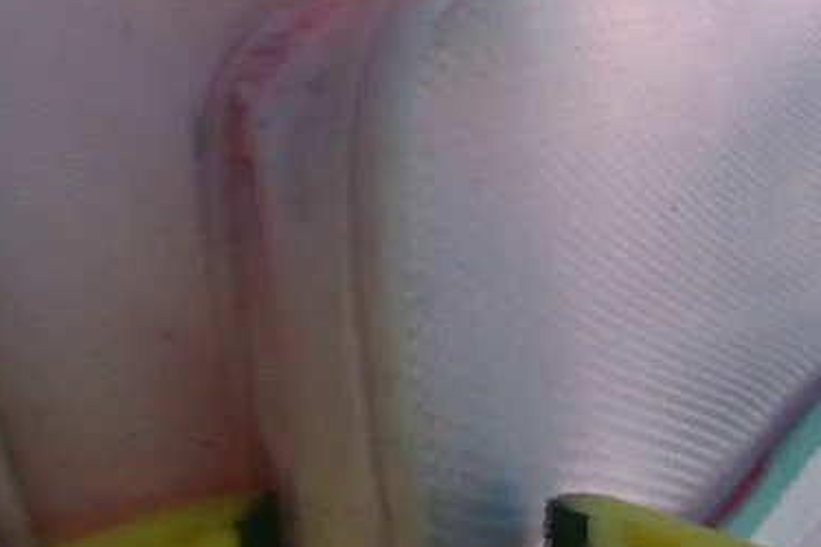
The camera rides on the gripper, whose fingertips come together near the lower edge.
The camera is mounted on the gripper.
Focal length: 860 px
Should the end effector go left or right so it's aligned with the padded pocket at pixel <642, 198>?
Right.
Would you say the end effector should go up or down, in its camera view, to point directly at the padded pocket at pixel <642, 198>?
Up.
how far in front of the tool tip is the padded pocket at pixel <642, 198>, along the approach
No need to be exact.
5 centimeters.
